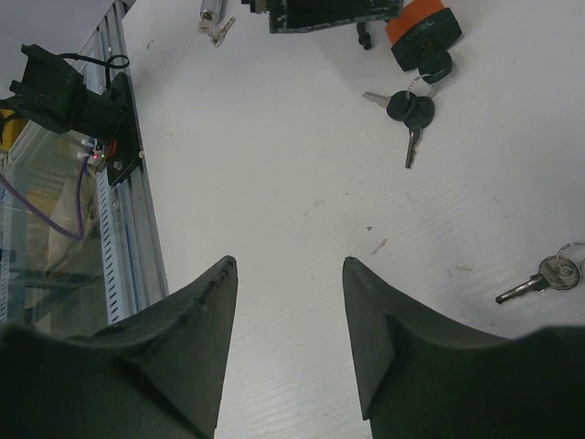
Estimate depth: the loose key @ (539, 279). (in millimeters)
About 198 millimeters from the camera.
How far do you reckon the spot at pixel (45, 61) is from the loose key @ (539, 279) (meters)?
Roughly 0.545 meters in a straight line.
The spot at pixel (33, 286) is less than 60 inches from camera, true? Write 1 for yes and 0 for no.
1
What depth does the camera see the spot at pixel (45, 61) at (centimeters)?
I'd say 42.7 centimeters.
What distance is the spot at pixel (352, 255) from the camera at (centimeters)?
Estimated at 27.0 centimeters.
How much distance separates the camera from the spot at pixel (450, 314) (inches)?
Around 8.7 inches.
